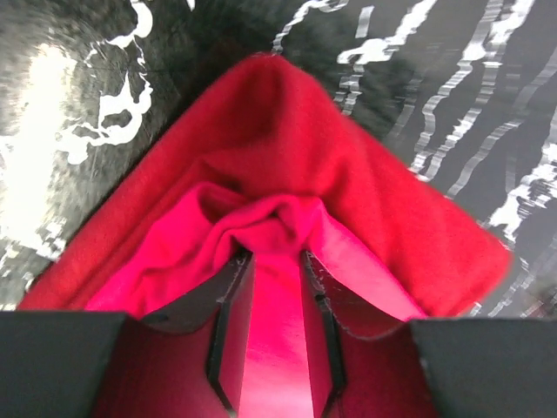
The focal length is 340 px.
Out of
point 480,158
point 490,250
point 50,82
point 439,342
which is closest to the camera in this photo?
point 439,342

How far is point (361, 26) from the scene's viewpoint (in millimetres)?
139

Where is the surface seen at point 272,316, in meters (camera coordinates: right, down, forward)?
(-0.003, 0.049, 0.160)

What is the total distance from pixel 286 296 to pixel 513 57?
0.17 m

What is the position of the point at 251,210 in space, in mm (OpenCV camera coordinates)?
(-11, -1, 135)

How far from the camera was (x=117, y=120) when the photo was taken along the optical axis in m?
0.13

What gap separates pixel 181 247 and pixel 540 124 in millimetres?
217

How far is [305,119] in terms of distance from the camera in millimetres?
133

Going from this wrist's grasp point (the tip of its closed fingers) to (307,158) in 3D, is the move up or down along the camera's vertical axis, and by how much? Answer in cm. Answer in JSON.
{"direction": "up", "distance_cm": 4.1}

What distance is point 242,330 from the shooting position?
107 mm

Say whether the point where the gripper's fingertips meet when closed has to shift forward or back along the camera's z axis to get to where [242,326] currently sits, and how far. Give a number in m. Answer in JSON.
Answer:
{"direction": "back", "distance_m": 0.043}

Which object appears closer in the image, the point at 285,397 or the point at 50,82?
the point at 50,82

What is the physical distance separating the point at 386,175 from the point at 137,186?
0.379 feet

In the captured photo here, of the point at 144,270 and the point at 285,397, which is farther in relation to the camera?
the point at 285,397

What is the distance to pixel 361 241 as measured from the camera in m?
0.16

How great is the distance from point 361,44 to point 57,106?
12.1 centimetres

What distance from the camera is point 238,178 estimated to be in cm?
13.8

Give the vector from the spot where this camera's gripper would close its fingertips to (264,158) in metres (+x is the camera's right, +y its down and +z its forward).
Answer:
(-0.004, -0.040, -0.015)

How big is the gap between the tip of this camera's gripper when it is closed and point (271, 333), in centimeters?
4.2

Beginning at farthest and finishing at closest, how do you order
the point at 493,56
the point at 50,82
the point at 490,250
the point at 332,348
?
the point at 490,250 > the point at 493,56 > the point at 50,82 > the point at 332,348

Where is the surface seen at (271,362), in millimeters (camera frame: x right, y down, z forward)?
(-4, 75, 169)

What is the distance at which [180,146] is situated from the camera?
0.438 feet

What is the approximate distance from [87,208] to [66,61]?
2.24 inches

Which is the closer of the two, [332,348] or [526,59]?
[332,348]

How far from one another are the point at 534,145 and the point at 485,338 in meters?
0.23

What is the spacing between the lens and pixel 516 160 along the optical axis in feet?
0.69

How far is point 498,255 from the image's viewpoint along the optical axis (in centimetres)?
22.5
